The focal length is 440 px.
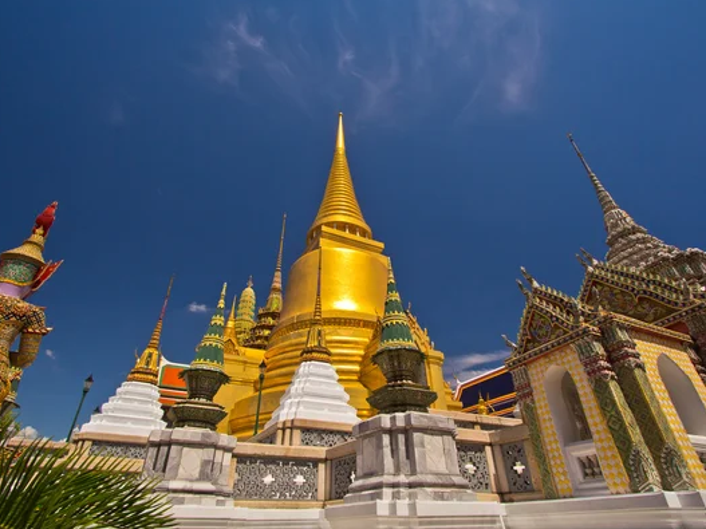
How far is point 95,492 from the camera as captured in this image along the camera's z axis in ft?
7.62

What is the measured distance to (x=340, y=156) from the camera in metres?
31.0

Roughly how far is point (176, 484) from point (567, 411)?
6.00 meters

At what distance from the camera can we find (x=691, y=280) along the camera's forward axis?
9.22 m

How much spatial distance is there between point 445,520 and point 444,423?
1.08 metres

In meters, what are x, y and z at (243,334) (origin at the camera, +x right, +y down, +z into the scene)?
(-8.71, 5.53, 34.75)

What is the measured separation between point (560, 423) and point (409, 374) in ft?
9.86

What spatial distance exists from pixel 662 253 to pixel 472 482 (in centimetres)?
850

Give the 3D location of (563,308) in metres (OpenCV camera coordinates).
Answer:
(3.65, 0.77, 7.68)

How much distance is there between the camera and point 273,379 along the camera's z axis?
15857 mm

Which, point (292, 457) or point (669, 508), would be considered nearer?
point (669, 508)

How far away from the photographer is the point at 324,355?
13.0 m

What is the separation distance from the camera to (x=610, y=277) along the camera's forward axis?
10.0 metres

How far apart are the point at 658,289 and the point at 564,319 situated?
3.31 meters

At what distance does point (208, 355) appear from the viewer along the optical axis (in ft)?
20.7

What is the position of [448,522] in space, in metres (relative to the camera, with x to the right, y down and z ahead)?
(0.94, 2.56, 4.36)

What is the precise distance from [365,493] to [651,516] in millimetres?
2956

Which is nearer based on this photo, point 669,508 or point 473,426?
point 669,508

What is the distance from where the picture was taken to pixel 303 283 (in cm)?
1997

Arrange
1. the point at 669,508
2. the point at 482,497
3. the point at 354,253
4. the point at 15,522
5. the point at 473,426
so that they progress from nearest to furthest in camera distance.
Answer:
1. the point at 15,522
2. the point at 669,508
3. the point at 482,497
4. the point at 473,426
5. the point at 354,253

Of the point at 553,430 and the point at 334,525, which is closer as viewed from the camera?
the point at 334,525

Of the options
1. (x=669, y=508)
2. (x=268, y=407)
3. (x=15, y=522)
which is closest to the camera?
(x=15, y=522)

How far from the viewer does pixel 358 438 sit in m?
5.46
